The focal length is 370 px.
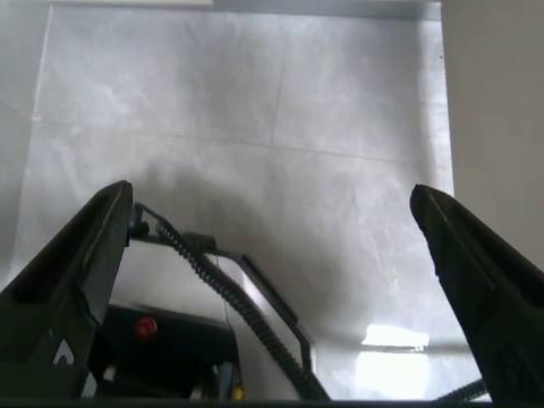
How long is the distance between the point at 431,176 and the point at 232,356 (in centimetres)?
48.8

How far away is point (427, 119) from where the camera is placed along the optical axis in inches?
28.62

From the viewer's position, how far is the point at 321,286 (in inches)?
29.26

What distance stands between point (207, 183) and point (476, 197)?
48.9 cm

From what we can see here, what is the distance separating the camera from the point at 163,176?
0.796 meters

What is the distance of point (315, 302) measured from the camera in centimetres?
74.4

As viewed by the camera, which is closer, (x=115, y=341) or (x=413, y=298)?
(x=115, y=341)

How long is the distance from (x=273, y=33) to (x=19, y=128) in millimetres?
611

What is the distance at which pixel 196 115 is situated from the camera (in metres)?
0.791

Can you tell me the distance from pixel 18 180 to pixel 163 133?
0.372m

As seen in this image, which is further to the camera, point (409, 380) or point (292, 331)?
point (409, 380)

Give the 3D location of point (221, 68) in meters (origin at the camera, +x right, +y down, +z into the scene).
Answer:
(-0.108, -0.289, 0.787)

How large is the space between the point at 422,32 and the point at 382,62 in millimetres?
93

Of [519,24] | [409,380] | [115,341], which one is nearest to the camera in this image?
[519,24]

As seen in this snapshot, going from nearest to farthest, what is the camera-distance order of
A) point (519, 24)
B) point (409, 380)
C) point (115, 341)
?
point (519, 24) → point (115, 341) → point (409, 380)

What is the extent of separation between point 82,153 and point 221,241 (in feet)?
1.276

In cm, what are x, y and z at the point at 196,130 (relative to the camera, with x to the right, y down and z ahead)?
(-16.2, -15.7, 79.0)

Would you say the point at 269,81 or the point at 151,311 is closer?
the point at 151,311

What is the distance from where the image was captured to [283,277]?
0.752 meters

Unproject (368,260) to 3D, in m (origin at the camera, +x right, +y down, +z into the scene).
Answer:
(0.186, 0.108, 0.732)

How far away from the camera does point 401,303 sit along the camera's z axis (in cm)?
72.0

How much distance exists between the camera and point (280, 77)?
77.0 cm

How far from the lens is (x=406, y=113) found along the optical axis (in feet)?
2.404
